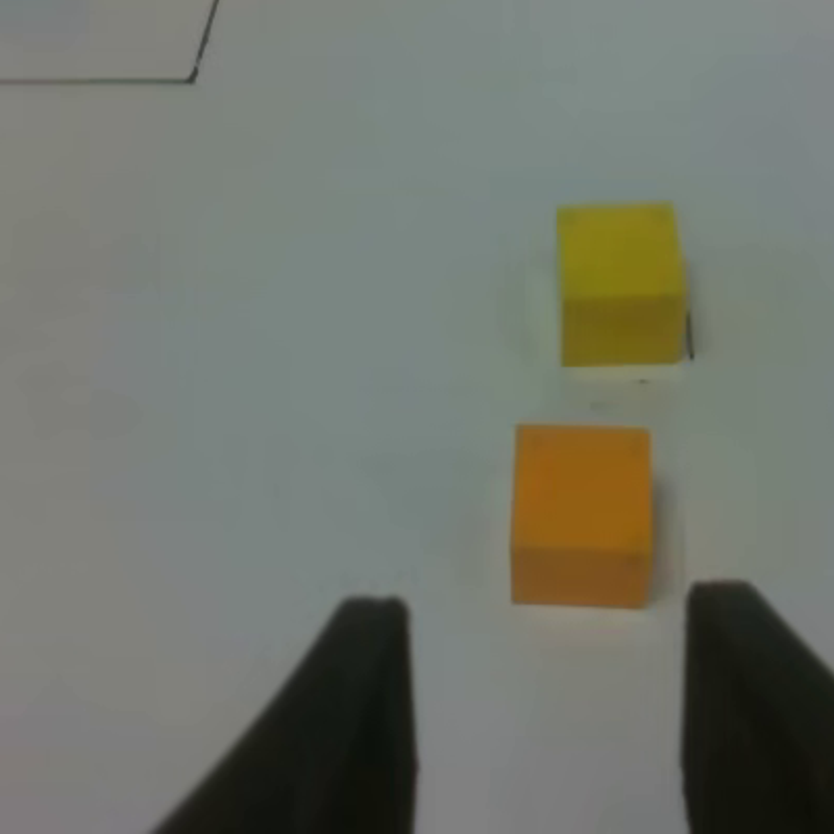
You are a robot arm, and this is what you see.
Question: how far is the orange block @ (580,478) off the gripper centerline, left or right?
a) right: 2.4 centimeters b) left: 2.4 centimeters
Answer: a

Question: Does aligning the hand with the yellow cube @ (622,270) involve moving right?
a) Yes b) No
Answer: a

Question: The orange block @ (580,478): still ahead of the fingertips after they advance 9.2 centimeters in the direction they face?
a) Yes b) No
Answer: a

